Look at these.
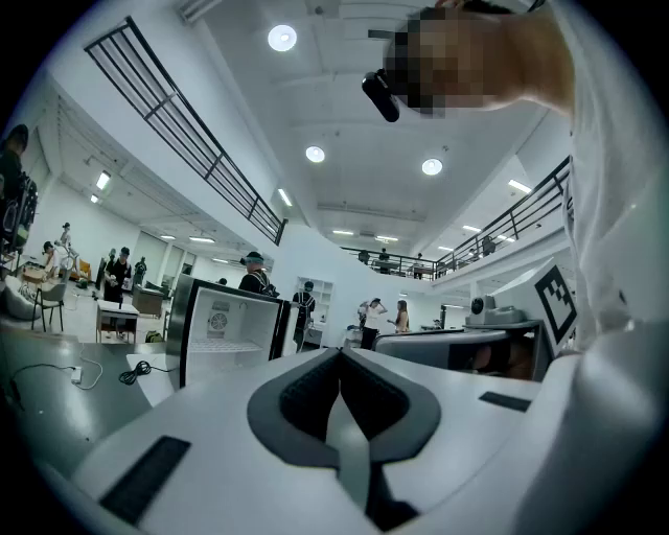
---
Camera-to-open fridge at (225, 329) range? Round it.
68cm.
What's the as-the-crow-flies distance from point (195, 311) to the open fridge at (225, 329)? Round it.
32cm.
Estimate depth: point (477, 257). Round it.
339cm.
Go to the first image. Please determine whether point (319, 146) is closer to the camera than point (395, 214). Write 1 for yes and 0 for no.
1
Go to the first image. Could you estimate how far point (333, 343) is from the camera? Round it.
377cm.
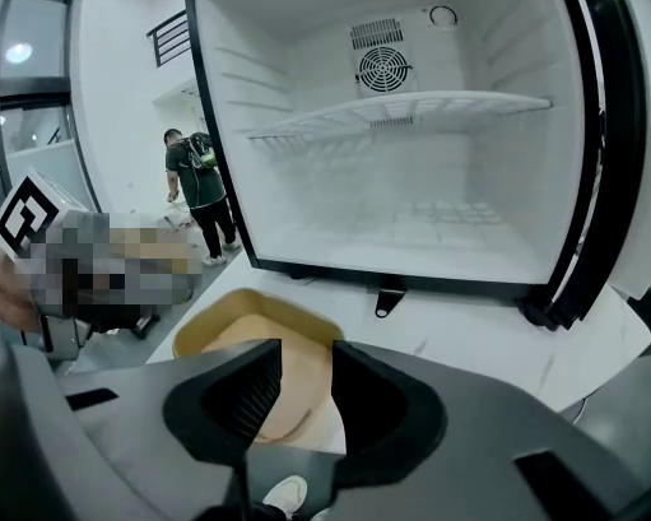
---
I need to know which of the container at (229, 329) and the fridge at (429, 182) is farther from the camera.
The fridge.
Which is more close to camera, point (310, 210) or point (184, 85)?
Point (310, 210).
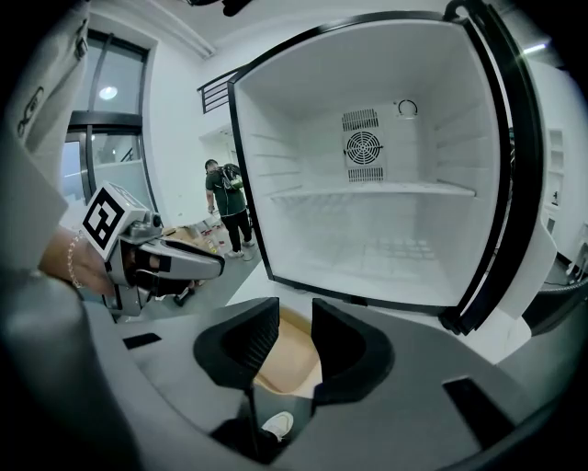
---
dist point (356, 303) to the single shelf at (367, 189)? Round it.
20cm.
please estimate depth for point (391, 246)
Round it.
32cm.
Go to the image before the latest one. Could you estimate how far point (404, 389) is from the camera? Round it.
6cm.
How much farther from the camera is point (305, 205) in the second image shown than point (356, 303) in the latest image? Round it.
14cm.
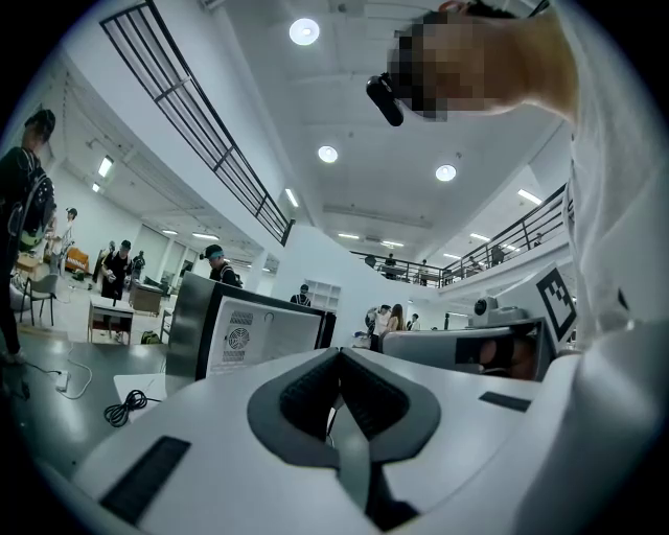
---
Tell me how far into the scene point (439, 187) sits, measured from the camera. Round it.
382cm.
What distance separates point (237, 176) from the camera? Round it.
257cm.
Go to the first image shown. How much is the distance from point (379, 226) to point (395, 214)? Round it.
90cm.
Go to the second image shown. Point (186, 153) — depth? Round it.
135cm.
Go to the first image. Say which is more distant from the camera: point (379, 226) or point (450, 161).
Point (379, 226).
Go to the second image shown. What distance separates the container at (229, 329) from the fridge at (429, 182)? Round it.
40cm.
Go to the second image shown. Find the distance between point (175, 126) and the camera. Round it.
220cm.
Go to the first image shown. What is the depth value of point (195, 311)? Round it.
42cm.
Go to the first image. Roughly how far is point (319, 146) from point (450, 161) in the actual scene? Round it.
347cm.
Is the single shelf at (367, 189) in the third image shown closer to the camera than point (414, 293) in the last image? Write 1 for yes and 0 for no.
1
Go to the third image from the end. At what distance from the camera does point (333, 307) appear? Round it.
25cm.
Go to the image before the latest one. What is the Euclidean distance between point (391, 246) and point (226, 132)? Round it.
381cm.
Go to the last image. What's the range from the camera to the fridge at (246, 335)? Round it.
51cm.
